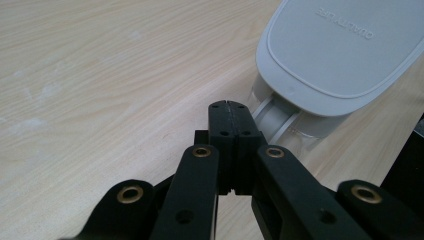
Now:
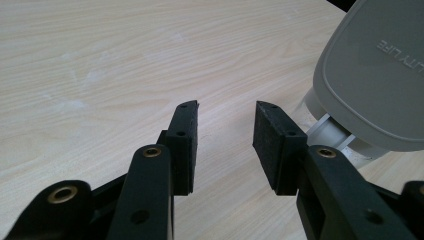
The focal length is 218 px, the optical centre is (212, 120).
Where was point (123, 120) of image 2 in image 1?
[83, 131]
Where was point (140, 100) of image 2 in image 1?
[99, 108]
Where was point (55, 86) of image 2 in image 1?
[9, 107]
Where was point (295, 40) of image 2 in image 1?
[260, 18]
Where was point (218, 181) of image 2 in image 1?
hidden
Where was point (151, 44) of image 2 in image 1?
[107, 47]
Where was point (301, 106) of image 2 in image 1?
[251, 93]
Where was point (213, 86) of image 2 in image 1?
[174, 81]
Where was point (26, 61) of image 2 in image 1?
out of view
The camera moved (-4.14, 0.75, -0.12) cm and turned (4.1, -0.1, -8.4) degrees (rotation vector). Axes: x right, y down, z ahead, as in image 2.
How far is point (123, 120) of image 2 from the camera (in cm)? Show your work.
Same point in image 1: (83, 131)
Lens distortion: small
Corrected for the turn = (83, 131) rotated by (-4.1, 0.1, 8.4) degrees = (82, 128)
Shift in x = 82 − 123 = -41 px
Pixels from centre = 82 − 212 = -130 px
Depth = (focal length × move right − pixels from centre × move ahead) / shift = (218 × (-4.14) − (-130) × (-0.12)) / (-41) = (-902.52 − 15.6) / (-41) = -918.12 / (-41) = 22.4 cm
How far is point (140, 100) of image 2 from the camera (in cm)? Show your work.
Same point in image 1: (99, 108)
Lens distortion: small
Corrected for the turn = (99, 108) rotated by (-4.1, 0.1, 8.4) degrees = (102, 107)
Shift in x = 102 − 140 = -38 px
Pixels from centre = 102 − 212 = -110 px
Depth = (focal length × move right − pixels from centre × move ahead) / shift = (218 × (-4.14) − (-110) × (-0.12)) / (-38) = (-902.52 − 13.2) / (-38) = -915.72 / (-38) = 24.1 cm
